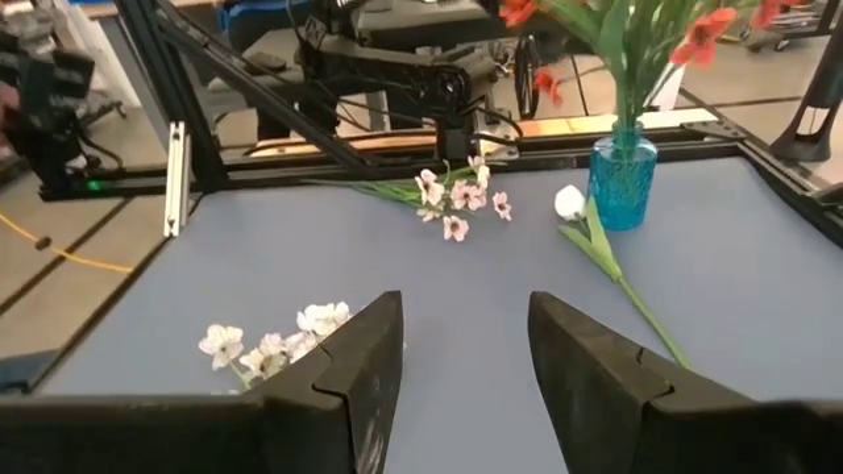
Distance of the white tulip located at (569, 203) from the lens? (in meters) 0.469
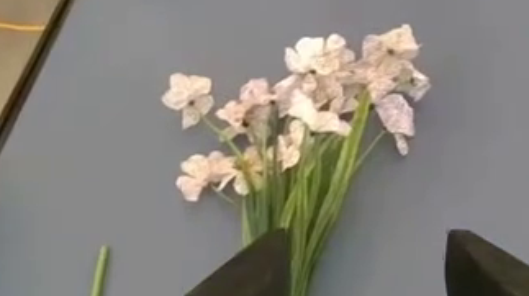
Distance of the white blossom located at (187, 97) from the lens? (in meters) 0.340
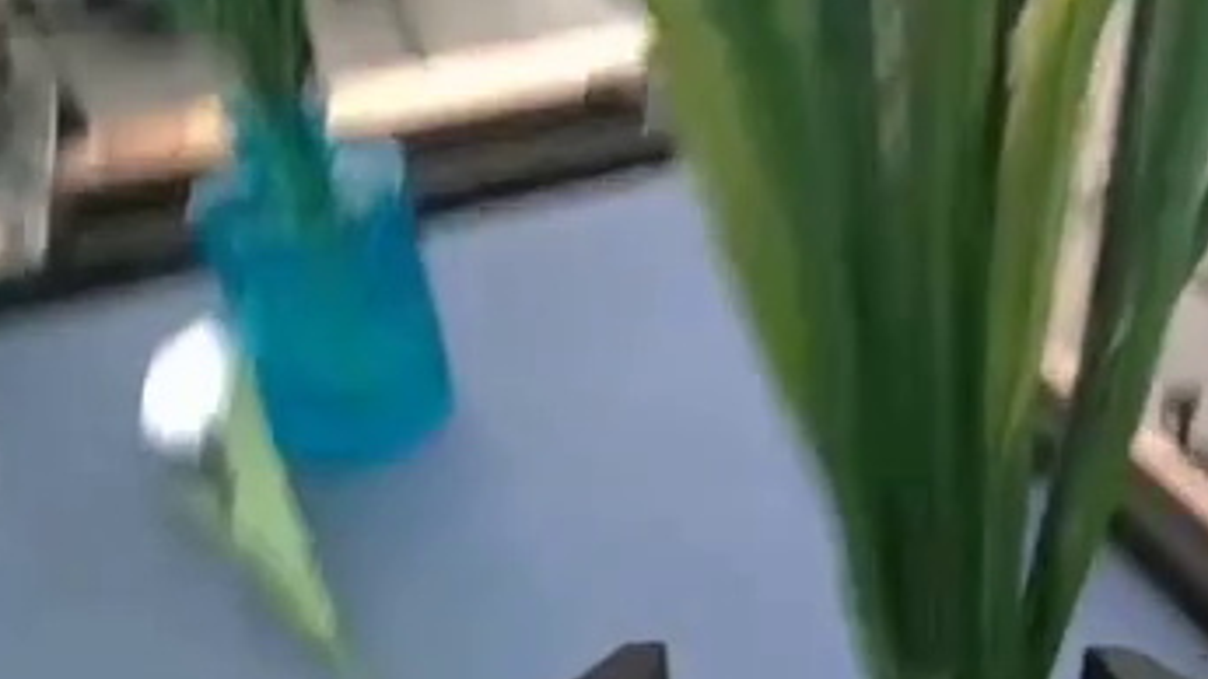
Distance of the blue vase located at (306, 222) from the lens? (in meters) 0.324
